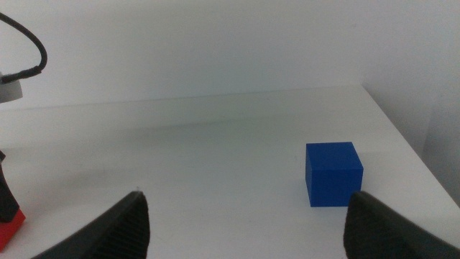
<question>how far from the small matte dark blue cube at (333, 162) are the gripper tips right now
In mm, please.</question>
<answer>237 mm.</answer>
